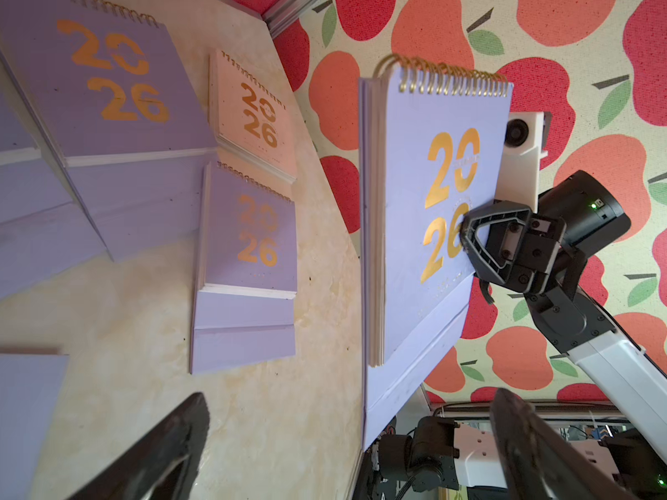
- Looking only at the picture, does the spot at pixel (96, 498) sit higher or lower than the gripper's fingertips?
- Lower.
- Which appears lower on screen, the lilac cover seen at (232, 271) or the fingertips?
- The fingertips.
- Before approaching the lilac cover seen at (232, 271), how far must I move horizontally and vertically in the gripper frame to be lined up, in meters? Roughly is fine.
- Left: 0.13 meters / down: 0.08 meters.
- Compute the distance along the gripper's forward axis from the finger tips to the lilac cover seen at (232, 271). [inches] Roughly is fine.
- 8 inches.
